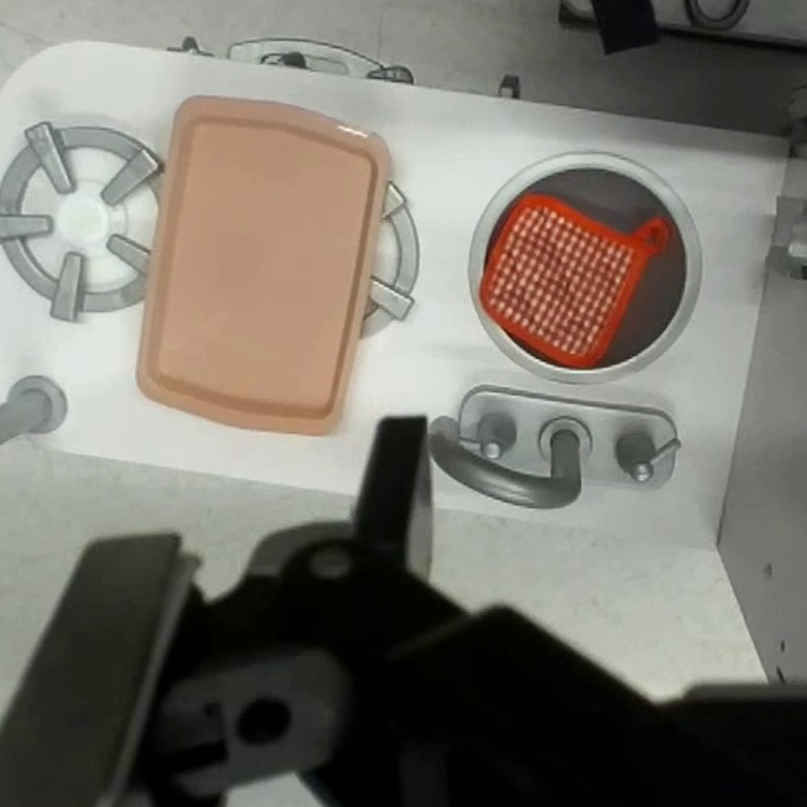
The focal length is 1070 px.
The pink tray at (262,267) is placed, relative to the faucet, to the left in this shot.
The side of the image the pink tray at (262,267) must move toward to reach the red checked mitt is the right.
Looking at the image, the pink tray at (262,267) is positioned relative to the faucet in this vertical direction: up.
Looking at the image, the faucet is positioned relative to the red checked mitt in this vertical direction: down.
